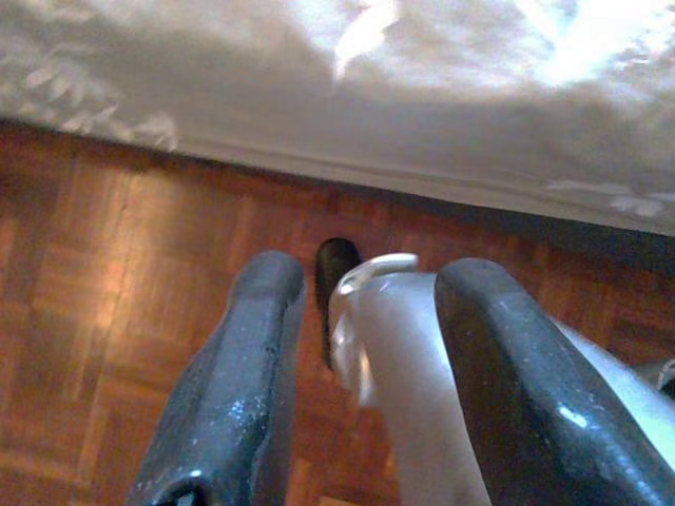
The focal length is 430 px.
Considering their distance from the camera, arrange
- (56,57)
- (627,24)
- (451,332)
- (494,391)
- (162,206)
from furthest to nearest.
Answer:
(162,206), (56,57), (627,24), (451,332), (494,391)

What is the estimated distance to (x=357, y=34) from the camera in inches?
9.46

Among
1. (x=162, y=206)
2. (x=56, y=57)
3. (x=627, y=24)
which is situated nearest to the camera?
(x=627, y=24)

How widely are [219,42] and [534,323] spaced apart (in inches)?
9.98

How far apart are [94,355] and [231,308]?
71.6cm

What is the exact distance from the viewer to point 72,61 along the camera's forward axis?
30.3 cm

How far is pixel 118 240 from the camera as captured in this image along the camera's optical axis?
0.647 meters

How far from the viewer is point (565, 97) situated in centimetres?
23.7

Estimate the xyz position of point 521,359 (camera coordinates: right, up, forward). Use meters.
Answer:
(0.027, -0.016, 0.065)

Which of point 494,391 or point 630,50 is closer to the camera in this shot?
point 494,391

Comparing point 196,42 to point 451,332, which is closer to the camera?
point 451,332

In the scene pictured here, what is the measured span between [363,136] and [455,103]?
0.255 feet

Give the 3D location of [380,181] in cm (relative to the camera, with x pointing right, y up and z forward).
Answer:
(3.4, 6.8, 39.6)

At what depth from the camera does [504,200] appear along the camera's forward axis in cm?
37.5

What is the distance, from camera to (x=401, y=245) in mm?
650

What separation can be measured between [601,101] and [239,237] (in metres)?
0.513

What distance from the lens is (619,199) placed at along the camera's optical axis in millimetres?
318

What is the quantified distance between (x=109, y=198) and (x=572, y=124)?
0.631 meters

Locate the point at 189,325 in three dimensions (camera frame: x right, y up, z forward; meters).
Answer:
(-0.242, -0.110, 0.661)

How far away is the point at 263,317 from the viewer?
7.0cm

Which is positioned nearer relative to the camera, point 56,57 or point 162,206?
point 56,57

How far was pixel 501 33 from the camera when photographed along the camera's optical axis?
9.05 inches

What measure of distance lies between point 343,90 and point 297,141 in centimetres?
9.7
